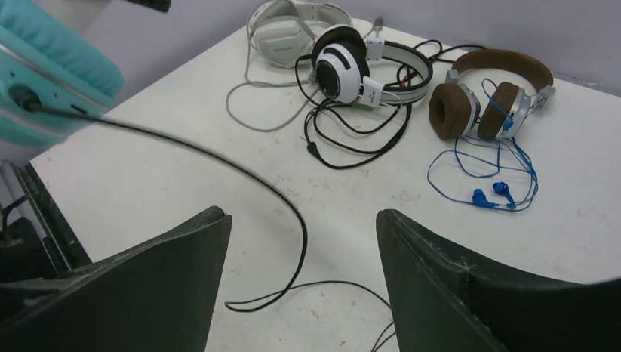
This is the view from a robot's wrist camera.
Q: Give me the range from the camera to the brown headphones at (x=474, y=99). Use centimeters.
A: 45.1 cm
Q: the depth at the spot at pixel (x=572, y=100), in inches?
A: 20.0 in
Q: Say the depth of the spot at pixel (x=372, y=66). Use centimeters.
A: 63.3 cm
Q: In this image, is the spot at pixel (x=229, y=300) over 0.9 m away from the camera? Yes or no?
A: no
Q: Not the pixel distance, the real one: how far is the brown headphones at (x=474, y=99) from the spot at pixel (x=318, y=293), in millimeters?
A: 333 mm
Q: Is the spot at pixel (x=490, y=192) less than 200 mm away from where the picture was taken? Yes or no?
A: no
